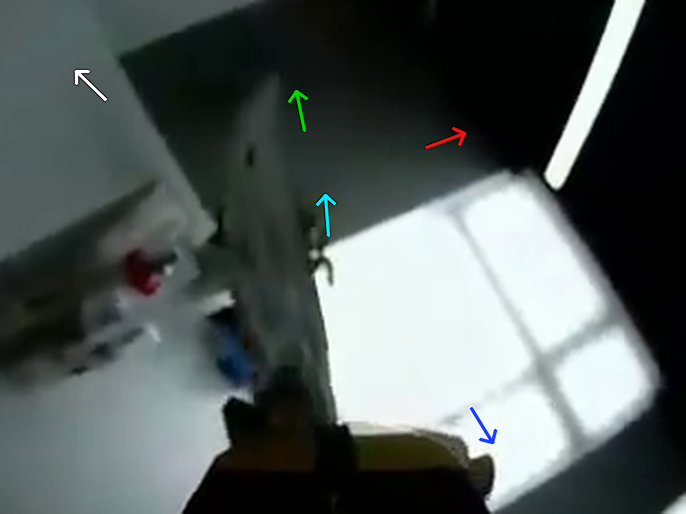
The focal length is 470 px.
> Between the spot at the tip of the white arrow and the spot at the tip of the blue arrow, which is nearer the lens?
The spot at the tip of the white arrow
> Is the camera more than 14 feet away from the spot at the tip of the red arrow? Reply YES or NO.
NO
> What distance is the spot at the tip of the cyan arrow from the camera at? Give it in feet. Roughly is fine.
9 feet
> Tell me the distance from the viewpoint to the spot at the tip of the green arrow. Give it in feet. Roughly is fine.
10 feet
